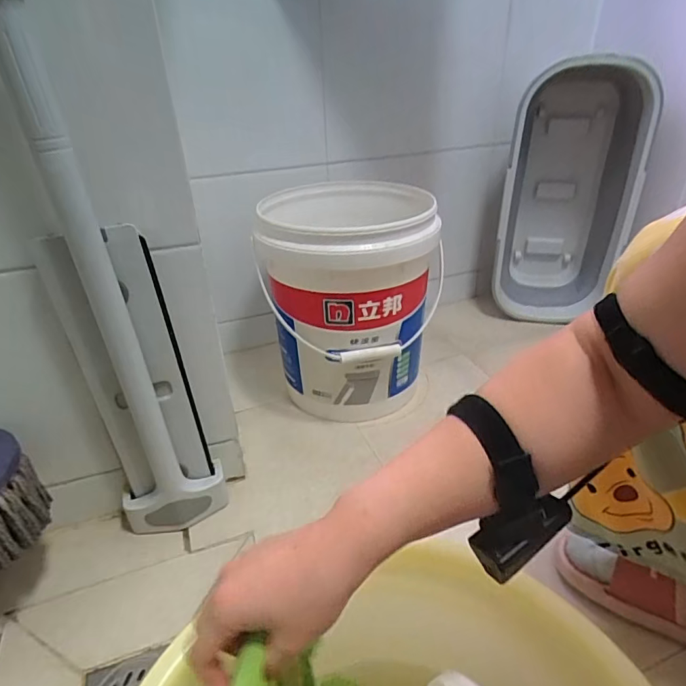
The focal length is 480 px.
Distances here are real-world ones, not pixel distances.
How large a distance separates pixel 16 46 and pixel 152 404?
0.384m

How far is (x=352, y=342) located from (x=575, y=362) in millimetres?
476

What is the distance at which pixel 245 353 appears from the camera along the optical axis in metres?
1.088

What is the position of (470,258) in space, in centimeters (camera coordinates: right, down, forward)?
(32.8, -21.6, 122.5)

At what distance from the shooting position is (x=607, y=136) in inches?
43.60

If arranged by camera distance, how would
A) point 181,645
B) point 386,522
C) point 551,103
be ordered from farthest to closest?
point 551,103, point 181,645, point 386,522

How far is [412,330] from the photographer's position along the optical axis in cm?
79.6

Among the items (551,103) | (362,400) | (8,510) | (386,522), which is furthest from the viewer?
(551,103)

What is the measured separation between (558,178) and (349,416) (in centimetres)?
78.5

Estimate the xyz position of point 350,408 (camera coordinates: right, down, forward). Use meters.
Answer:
(0.013, 0.116, 0.849)

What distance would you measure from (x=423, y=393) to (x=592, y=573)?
1.359 feet

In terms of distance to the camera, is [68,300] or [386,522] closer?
[386,522]

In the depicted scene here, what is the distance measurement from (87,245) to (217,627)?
1.218 feet

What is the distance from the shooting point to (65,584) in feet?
1.999

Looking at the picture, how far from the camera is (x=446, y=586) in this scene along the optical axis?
0.441m

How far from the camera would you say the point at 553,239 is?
1221 mm

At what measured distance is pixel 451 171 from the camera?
1058 millimetres

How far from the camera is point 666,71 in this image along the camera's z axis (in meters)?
0.847

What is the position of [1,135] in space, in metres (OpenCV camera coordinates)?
(-0.294, -0.179, 0.412)

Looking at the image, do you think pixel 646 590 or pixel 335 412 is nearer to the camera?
pixel 646 590

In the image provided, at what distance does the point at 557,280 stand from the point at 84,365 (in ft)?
3.693

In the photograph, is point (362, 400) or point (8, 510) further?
point (362, 400)

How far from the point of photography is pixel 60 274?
48.3 centimetres
